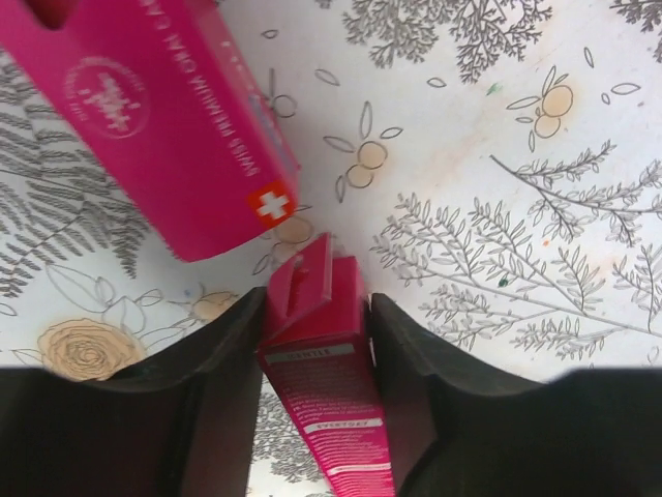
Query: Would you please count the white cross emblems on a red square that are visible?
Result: There is one white cross emblem on a red square.
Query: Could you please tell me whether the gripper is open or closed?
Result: Closed around an item
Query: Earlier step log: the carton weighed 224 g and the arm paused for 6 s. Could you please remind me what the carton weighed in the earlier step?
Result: 224 g
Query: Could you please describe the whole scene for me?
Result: Dark gripper fingers are holding a slim magenta-red item with white printed text over a pale surface patterned with leaves, branches and flowers. A magenta box with white lettering and a small white cross on a red square is at the upper left.
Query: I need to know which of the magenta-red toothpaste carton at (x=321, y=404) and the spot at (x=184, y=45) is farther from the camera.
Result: The magenta-red toothpaste carton at (x=321, y=404).
